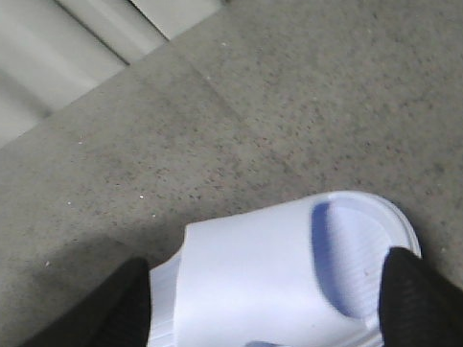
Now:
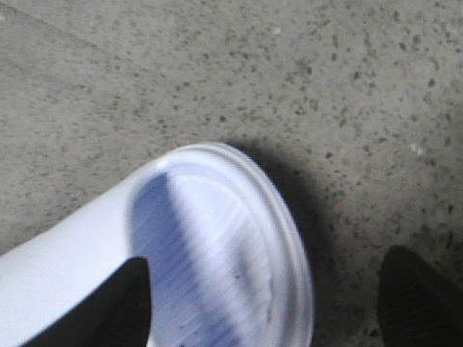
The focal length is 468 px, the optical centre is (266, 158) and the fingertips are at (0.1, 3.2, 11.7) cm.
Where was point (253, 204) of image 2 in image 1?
[394, 232]
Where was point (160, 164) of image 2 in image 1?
[330, 195]
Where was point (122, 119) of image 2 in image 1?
[291, 166]
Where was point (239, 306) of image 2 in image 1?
[365, 290]
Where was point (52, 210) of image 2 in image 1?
[218, 211]
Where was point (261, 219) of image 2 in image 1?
[397, 242]
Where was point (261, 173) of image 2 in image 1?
[402, 217]
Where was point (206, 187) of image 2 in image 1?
[358, 217]
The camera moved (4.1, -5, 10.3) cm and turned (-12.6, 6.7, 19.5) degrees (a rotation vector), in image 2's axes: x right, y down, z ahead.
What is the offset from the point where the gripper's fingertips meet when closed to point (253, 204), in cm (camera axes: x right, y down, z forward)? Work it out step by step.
Match in image 1: (394, 232)
Lens distortion: small
With the camera's turn undone = (394, 232) rotated by (12.6, -6.7, -19.5) degrees = (337, 93)
Parallax in y = 93 - 204 = -111 px
Pixels from centre = 93 - 158 = -65 px
Depth = (focal length * move down - pixels from centre * move ahead) / parallax = (468 * (-5) - (-65) * 10.3) / (-111) = (-2340 - (-669.5)) / (-111) = -1670.5 / (-111) = 15.0 cm
Right of the camera = (x - centre x) * depth / focal length = (253 - 266) * 15.0 / 468 = -0.4 cm
Down from the camera = (y - centre y) * depth / focal length = (204 - 158) * 15.0 / 468 = 1.5 cm
From the fingertips = (right, down, depth) - fingertips = (-0.4, 1.5, 15.0) - (0.1, 3.2, 11.7) = (-0.5, -1.7, 3.3) cm
If I closed now, would that point be between the fingertips? no
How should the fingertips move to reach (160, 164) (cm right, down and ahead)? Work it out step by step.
Match in image 1: (330, 195)
Lens distortion: small
With the camera's turn undone = (330, 195) rotated by (12.6, -6.7, -19.5) degrees = (267, 79)
Parallax in x = 267 - 160 = 107 px
Pixels from centre = 267 - 266 = 1 px
Depth = (focal length * move right - pixels from centre * move ahead) / parallax = (468 * 4.1 - 1 * 10.3) / 107 = (1918.8 - 10.3) / 107 = 1908.5 / 107 = 17.8 cm
Right of the camera = (x - centre x) * depth / focal length = (160 - 266) * 17.8 / 468 = -4.0 cm
Down from the camera = (y - centre y) * depth / focal length = (164 - 158) * 17.8 / 468 = 0.2 cm
From the fingertips = (right, down, depth) - fingertips = (-4.0, 0.2, 17.8) - (0.1, 3.2, 11.7) = (-4.1, -3.0, 6.1) cm
If I closed now, would that point be between the fingertips? no
